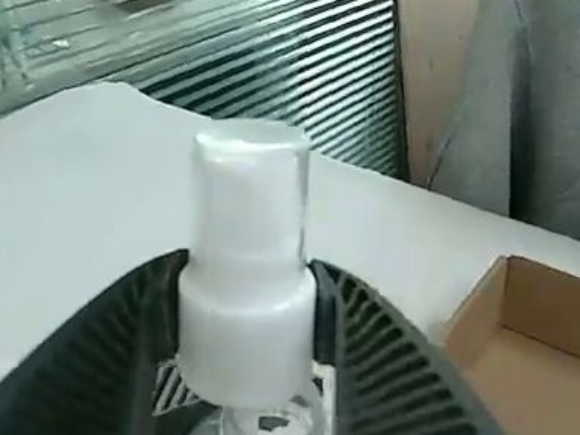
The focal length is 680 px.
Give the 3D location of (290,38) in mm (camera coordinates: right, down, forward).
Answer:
(0, -282, 1054)

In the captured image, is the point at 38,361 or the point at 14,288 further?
the point at 14,288

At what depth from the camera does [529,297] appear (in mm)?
397

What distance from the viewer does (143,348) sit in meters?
0.108

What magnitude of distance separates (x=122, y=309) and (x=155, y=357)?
0.033 feet

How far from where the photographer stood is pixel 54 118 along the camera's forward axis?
74.5 cm

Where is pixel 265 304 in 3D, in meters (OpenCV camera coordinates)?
(-0.004, 0.015, 0.121)

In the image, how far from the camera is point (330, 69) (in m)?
1.147

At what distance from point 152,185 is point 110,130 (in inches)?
5.73

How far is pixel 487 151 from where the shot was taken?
1.801 feet

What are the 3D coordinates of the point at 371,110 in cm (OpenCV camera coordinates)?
(15.2, -20.0, 126.1)

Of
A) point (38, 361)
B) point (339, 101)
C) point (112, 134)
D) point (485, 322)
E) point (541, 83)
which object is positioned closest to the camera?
point (38, 361)

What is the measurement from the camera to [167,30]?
88.8cm

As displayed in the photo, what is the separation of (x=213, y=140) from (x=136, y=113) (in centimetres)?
65.4

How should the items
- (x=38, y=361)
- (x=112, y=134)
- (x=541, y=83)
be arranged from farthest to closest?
(x=112, y=134) → (x=541, y=83) → (x=38, y=361)

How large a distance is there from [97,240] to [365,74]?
0.794m

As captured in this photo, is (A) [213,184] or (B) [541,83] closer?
(A) [213,184]

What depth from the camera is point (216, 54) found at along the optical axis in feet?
3.161

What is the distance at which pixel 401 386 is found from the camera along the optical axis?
99 mm

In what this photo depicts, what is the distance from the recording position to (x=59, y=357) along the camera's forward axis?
10.2cm

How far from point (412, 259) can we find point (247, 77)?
0.605 m

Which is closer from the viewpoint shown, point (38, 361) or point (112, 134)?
point (38, 361)

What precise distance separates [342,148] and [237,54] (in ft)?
1.052
